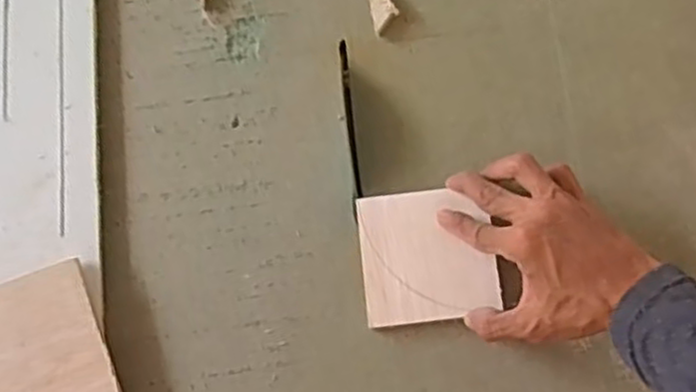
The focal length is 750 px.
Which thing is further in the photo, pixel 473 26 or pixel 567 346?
pixel 473 26

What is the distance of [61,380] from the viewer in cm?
55.5

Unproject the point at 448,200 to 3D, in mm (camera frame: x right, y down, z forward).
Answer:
(78, 4, 566)

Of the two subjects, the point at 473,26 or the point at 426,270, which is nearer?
the point at 426,270

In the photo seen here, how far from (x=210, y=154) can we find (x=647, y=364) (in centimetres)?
36.7

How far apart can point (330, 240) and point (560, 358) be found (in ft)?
0.644

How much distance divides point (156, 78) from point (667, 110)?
1.356 feet

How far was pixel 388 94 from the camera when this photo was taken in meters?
0.611

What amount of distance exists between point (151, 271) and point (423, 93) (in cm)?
25.6

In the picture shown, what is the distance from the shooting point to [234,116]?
621 millimetres

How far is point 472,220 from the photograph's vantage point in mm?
539

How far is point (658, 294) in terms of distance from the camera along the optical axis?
446 mm

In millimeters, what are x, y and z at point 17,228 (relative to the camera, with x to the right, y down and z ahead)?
(-250, 27, 602)

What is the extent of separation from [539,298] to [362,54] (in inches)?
10.09

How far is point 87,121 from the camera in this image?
629 millimetres

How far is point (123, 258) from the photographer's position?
1.965ft

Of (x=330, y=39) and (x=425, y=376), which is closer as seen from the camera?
(x=425, y=376)

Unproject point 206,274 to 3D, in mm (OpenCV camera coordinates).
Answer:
(-107, 62, 589)

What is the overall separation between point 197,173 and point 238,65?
96 mm

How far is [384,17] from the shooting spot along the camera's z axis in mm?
620

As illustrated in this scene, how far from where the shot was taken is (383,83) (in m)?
0.614
